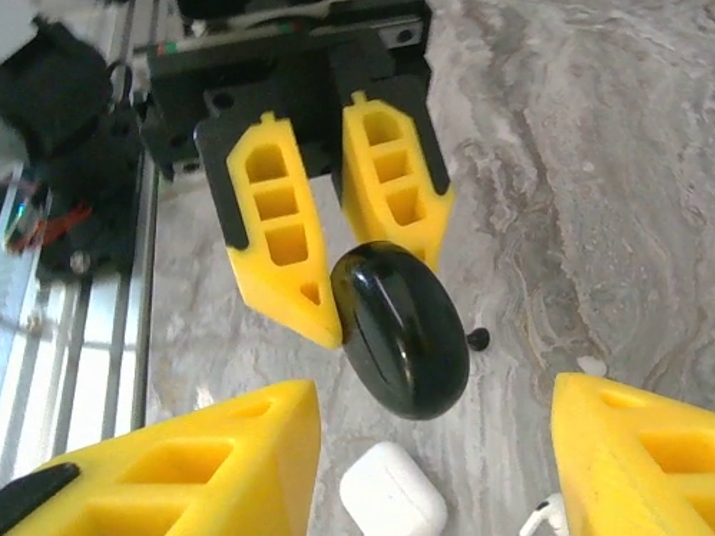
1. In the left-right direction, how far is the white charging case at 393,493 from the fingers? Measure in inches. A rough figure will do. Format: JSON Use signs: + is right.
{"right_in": -1}
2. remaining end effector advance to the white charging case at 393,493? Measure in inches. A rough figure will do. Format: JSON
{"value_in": 6}
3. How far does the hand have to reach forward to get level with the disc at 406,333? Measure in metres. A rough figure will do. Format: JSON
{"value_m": 0.04}
